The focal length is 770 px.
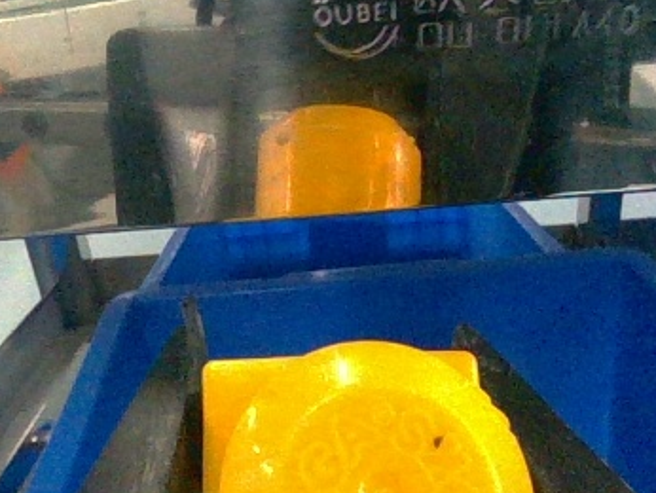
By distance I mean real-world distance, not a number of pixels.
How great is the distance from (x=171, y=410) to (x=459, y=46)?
0.089 meters

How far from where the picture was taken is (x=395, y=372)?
0.075 metres

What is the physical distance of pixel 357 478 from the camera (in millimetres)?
69

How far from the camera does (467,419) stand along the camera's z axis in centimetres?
7.3

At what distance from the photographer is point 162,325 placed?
527mm

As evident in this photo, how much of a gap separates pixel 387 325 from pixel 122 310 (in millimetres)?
183

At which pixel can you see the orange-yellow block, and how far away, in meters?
(370,492), 0.069 meters

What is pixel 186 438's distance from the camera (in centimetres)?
7.5

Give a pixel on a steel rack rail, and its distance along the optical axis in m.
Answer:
(484, 55), 0.138 m

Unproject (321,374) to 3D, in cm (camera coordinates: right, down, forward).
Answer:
(-0.1, 1.2, 7.5)

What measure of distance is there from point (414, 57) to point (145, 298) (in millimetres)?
429

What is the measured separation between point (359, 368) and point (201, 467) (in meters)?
0.020

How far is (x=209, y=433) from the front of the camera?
80 millimetres

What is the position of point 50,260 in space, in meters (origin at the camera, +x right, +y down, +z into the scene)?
(-0.335, 0.018, 0.899)

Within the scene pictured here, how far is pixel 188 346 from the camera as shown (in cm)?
9.2

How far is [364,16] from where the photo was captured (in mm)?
132
